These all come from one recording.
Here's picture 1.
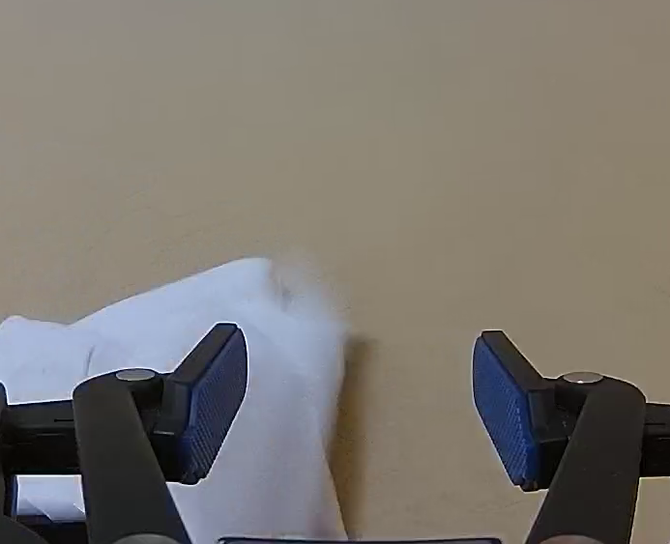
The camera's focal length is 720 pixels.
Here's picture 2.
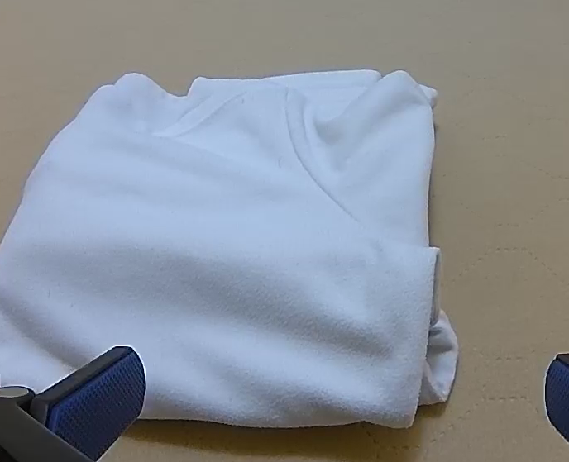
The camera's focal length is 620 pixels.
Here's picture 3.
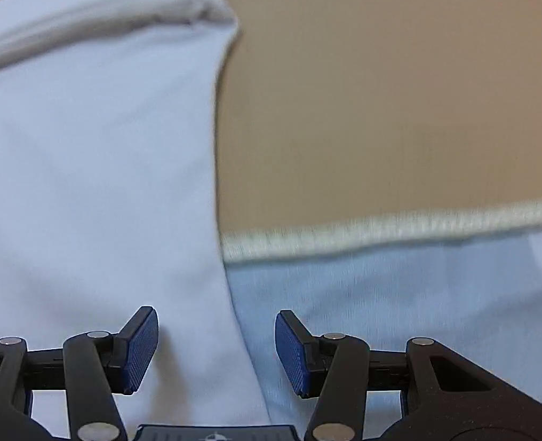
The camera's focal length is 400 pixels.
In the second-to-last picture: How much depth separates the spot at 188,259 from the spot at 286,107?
The gap is 101 millimeters.
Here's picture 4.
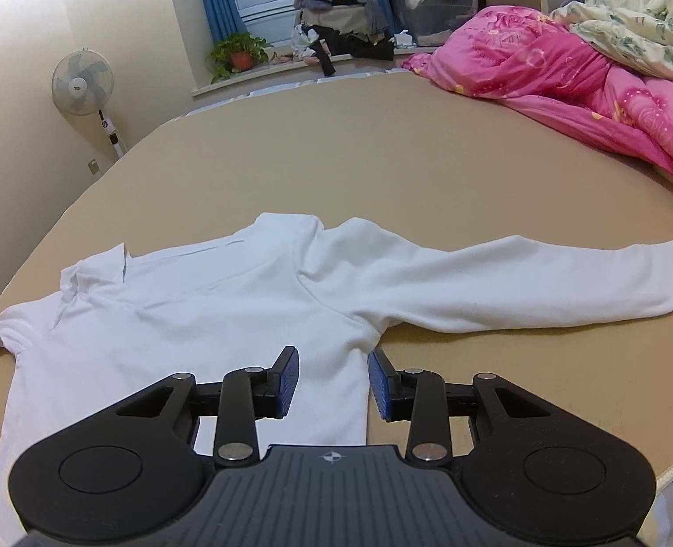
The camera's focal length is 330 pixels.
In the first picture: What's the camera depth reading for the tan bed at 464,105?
Roughly 443 millimeters from the viewpoint.
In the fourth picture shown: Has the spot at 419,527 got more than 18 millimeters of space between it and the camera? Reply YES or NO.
YES
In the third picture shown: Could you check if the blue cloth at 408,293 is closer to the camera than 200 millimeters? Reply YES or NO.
YES
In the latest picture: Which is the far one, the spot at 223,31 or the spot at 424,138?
That would be the spot at 223,31.
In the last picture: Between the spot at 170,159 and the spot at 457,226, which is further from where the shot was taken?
The spot at 170,159 is farther.
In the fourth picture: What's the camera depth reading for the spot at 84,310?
That's 355 millimeters.
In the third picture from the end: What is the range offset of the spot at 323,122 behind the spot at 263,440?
100 millimeters, approximately.
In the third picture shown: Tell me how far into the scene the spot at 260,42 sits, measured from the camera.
Depth: 267 millimeters.
